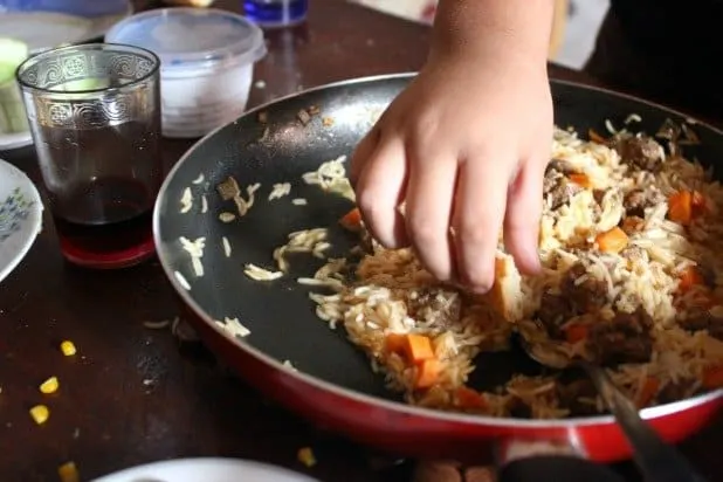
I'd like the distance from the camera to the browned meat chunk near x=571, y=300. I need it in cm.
58.7 cm.

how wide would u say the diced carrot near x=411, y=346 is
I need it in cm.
1.1 cm

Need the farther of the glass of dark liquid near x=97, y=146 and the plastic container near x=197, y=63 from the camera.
Farther: the plastic container

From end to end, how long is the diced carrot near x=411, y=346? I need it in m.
Roughly 0.021 m.

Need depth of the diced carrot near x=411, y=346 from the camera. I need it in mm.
563 mm.

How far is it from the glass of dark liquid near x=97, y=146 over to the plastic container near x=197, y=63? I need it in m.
My estimate is 0.128 m.

